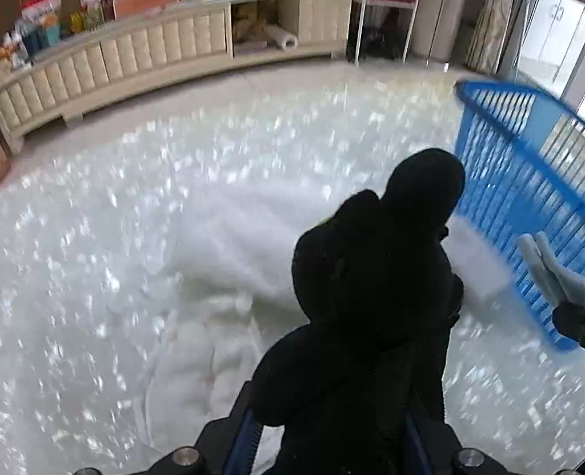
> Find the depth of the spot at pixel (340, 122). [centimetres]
About 43.7 cm.
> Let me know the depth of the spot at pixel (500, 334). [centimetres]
About 24.5 cm.
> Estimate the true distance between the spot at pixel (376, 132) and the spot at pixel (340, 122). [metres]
About 0.049 m.
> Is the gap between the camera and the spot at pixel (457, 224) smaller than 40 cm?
Yes.
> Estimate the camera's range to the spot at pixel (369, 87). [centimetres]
About 51.2 cm.
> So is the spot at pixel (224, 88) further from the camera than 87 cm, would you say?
Yes.
